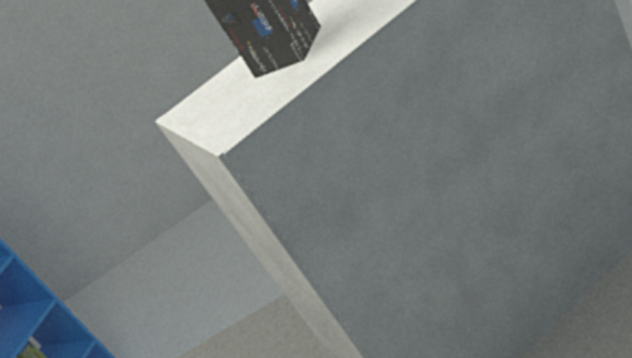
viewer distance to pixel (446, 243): 100.0 cm.
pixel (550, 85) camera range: 101.8 cm.
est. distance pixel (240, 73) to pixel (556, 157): 38.3 cm.
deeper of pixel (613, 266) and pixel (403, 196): Pixel (613, 266).
